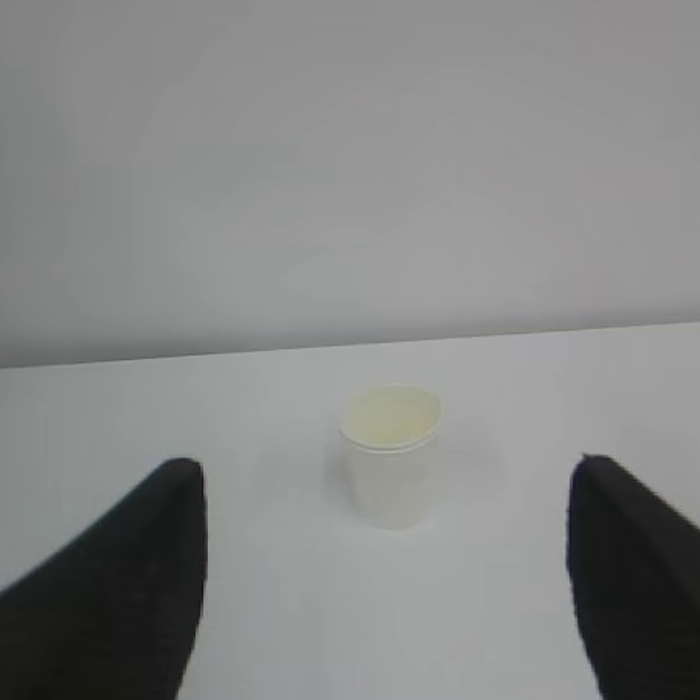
[request] Need depth of the paper cup at [391, 453] from the camera. (in inches)
[reply] ~19.5 in
[request] Which direction and how far sideways to align the fingertips with the paper cup at [391, 453] in inches?
[reply] 0.3 in to the right
